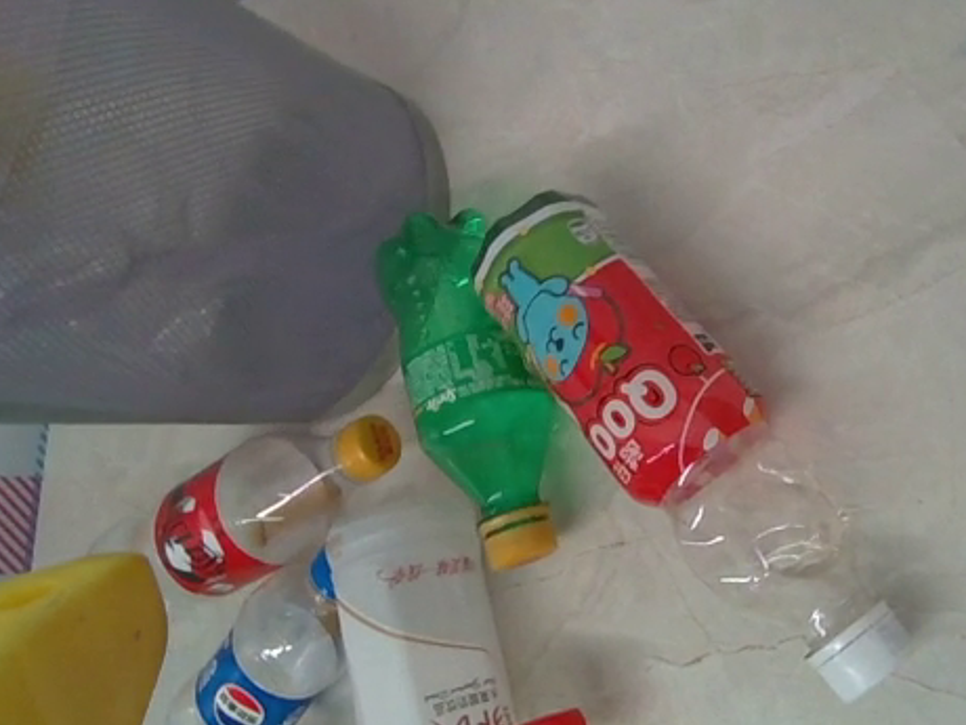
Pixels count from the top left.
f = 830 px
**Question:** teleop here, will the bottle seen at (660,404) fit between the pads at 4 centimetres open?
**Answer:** no

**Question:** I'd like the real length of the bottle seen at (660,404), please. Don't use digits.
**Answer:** twenty centimetres

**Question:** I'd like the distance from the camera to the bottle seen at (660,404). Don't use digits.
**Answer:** twenty-eight centimetres

